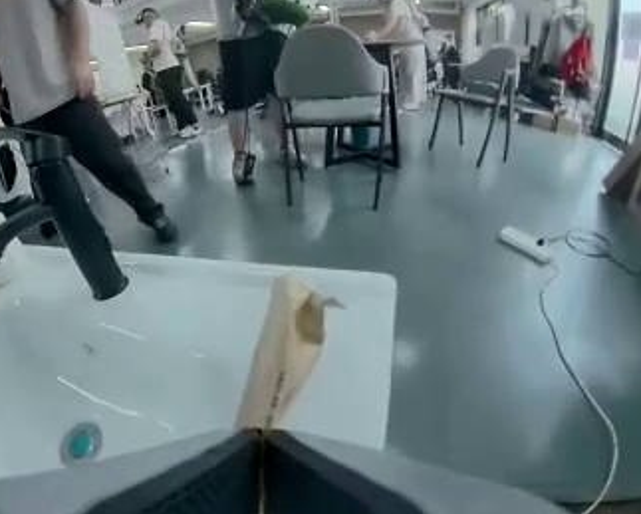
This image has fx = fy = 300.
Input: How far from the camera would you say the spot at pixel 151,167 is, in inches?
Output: 98.0
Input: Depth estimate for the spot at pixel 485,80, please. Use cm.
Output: 190.8
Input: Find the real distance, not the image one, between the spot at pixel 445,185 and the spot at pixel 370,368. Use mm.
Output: 1695
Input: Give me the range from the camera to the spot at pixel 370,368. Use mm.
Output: 218
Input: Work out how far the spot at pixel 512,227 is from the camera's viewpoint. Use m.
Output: 1.313
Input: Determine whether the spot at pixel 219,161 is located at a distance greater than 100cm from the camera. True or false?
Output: True
